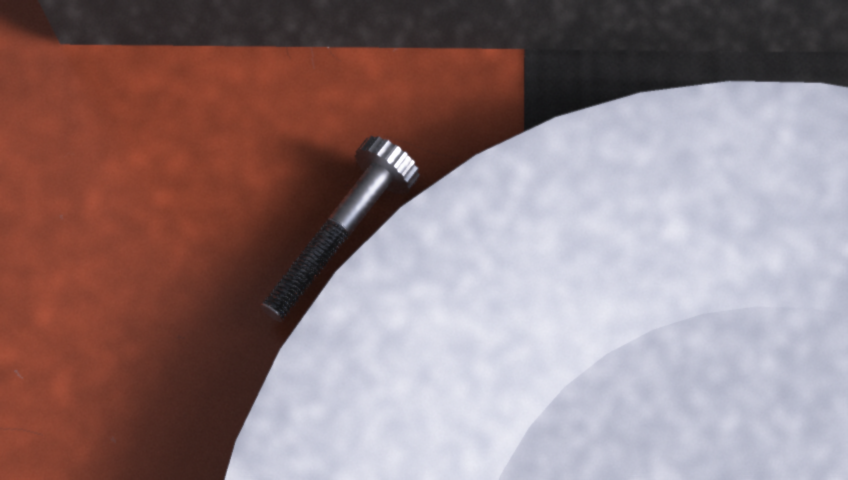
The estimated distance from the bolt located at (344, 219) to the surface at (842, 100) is 10.9 cm.
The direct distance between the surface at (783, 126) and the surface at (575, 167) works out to 4.6 cm.
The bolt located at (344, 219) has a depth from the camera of 24.1 cm.
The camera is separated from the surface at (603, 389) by 23.0 cm.
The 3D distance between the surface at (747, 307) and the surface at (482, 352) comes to 5.6 cm.
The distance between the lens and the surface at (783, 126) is 24.4 cm.
